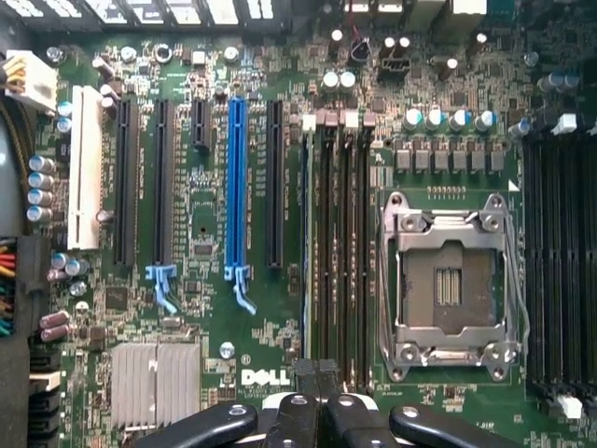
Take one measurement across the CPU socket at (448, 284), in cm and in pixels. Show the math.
Physical span ≈ 8.4 cm
Edge pixels: (448, 210), (448, 366)
Span in the image = 366 - 210 = 156 px
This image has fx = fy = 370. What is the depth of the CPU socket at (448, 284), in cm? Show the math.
Depth = focal length * physical span / span in the image = 370 * 8.4 / 156 = 19.9 cm
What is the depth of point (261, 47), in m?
0.208
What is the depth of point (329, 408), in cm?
9.8
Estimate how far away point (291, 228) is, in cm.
20.4
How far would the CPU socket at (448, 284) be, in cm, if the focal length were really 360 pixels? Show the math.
Depth = focal length * physical span / span in the image = 360 * 8.4 / 156 = 19.4 cm
